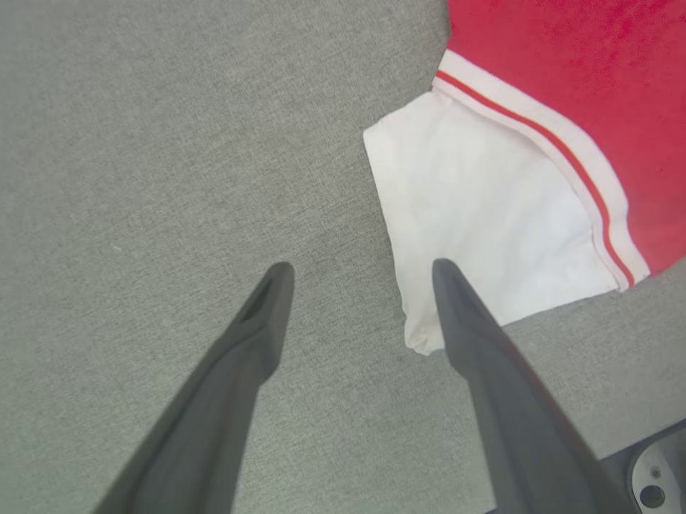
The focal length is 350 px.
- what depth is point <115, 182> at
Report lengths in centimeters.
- Somewhere near 22.5 cm.
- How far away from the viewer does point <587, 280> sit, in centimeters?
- Somewhere near 17.4 cm.
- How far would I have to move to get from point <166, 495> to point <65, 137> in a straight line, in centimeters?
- Estimated: 26.1 cm.
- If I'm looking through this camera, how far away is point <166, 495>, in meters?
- Roughly 0.055 m from the viewpoint.
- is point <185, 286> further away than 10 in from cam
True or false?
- False
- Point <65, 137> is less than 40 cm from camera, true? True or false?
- True
